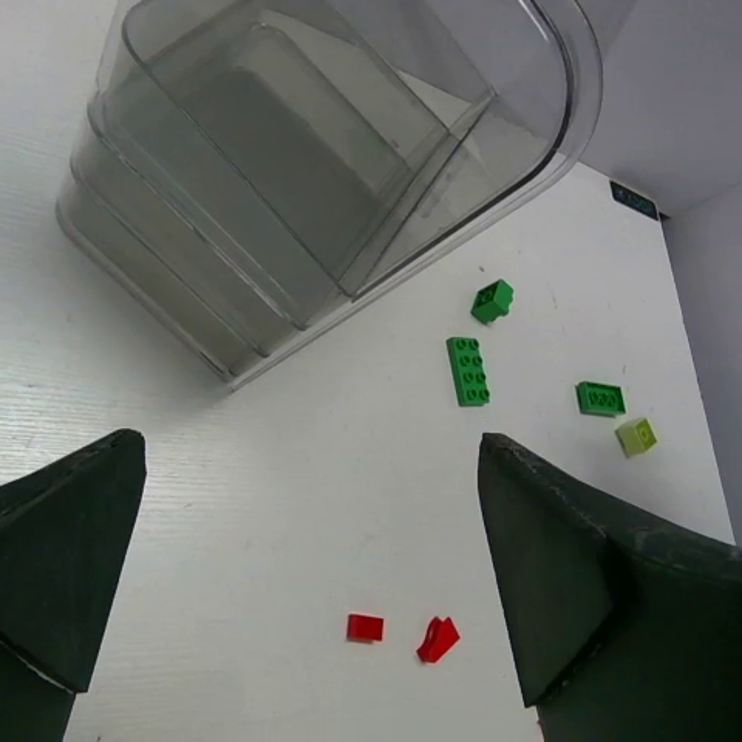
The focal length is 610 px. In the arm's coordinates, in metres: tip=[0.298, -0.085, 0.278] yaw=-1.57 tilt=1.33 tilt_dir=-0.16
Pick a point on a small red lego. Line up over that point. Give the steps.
Small red lego: pixel (364, 626)
Spot straight below the gripper: (77, 551)
Offset right in the picture: about 0.200 m
Offset up in the picture: about -0.040 m
Picture right, in the arm's axes = (cos(yaw), sin(yaw)) = (cos(-1.57), sin(-1.57)) = (0.001, -1.000)
Picture up, in the arm's axes = (-sin(yaw), cos(yaw)) = (1.000, 0.001)
Move = offset right * picture right + offset up * picture up = 0.200 * (0.001, -1.000) + (-0.040) * (1.000, 0.001) = (-0.040, -0.200) m
Goal = tip + move = (0.298, -0.085) + (-0.040, -0.200) = (0.258, -0.285) m
Distance to move = sqrt((-0.040)^2 + (-0.200)^2) = 0.204 m
Lined up before moving (within 0.02 m)? 0.204 >= 0.02, so no
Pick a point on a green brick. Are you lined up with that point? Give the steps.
Green brick: pixel (462, 348)
Spot straight below the gripper: (77, 551)
Offset right in the picture: about 0.306 m
Offset up in the picture: about 0.201 m
Picture right, in the arm's axes = (cos(yaw), sin(yaw)) = (cos(-1.57), sin(-1.57)) = (0.001, -1.000)
Picture up, in the arm's axes = (-sin(yaw), cos(yaw)) = (1.000, 0.001)
Move = offset right * picture right + offset up * picture up = 0.306 * (0.001, -1.000) + 0.201 * (1.000, 0.001) = (0.201, -0.306) m
Goal = tip + move = (0.298, -0.085) + (0.201, -0.306) = (0.499, -0.391) m
Distance to move = sqrt(0.201^2 + (-0.306)^2) = 0.366 m
Lined up (within 0.02 m)? 0.366 >= 0.02, so no
